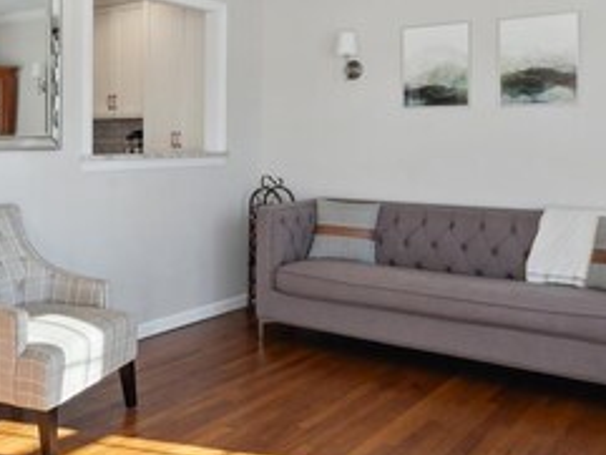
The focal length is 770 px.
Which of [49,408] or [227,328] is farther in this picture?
[227,328]

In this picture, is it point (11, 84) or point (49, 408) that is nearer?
point (49, 408)

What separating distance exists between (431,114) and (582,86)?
2.80 ft

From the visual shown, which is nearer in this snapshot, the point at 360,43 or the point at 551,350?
the point at 551,350

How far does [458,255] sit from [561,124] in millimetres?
946

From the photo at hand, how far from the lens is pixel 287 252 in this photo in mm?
4811

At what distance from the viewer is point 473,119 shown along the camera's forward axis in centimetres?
498

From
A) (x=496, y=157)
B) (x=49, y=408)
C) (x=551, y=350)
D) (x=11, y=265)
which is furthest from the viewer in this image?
(x=496, y=157)

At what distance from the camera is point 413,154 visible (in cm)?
518

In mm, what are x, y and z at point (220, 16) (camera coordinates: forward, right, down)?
(5224, -572, -1465)

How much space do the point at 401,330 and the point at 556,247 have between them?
90cm

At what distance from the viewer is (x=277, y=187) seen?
5.66m

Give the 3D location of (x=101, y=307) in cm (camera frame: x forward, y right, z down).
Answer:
(346, -91, 36)

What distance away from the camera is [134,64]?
5.84 meters

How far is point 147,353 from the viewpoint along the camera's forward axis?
4.40 meters

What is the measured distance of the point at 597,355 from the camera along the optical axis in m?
3.99

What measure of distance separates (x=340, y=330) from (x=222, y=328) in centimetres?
86

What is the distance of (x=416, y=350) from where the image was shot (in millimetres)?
4738

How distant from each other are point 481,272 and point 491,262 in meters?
0.08

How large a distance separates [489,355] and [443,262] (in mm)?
756

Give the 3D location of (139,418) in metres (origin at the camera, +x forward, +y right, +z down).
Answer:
(3.43, -0.73, 0.83)

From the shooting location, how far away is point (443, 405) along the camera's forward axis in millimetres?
3882

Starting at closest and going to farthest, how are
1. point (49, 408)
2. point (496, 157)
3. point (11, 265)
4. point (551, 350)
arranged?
point (49, 408)
point (11, 265)
point (551, 350)
point (496, 157)
